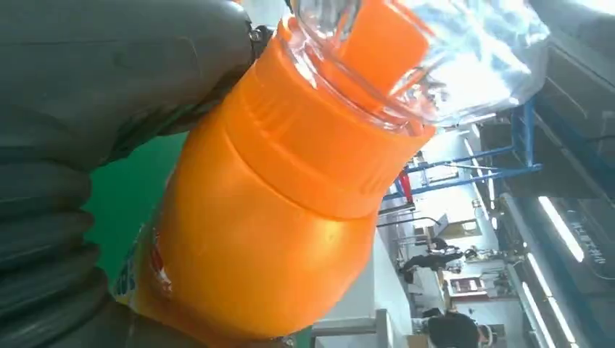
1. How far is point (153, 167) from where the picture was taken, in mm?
413 mm
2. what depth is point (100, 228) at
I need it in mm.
328 mm
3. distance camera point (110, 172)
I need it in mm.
356 mm
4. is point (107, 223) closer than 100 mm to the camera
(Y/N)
N
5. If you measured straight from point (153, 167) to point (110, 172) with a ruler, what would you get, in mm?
61 mm
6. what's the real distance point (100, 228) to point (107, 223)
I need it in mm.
10 mm
